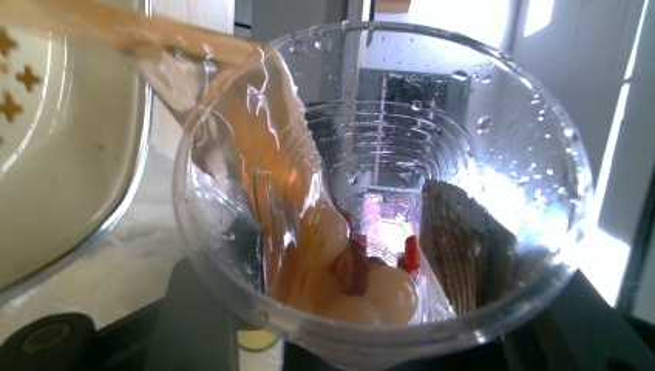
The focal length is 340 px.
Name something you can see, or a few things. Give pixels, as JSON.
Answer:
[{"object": "clear plastic cup", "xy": [386, 178]}]

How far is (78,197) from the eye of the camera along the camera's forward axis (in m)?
0.109

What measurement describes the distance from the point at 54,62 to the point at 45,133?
0.079 ft

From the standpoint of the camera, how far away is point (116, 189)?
4.53 inches

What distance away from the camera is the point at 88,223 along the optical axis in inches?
4.28

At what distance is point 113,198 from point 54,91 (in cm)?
4.1

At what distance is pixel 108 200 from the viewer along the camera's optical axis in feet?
0.371

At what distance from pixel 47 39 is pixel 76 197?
0.172ft

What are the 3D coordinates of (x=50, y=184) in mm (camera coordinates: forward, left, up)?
(107, 89, 0)

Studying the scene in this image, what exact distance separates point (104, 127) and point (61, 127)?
0.042 feet

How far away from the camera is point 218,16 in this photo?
1.391ft

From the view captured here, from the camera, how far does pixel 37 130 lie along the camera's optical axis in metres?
0.109

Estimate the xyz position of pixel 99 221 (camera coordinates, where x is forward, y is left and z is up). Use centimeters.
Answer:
(11.1, 7.5, -1.2)

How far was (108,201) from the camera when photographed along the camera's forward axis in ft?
0.371

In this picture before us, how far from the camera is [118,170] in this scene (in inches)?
4.57
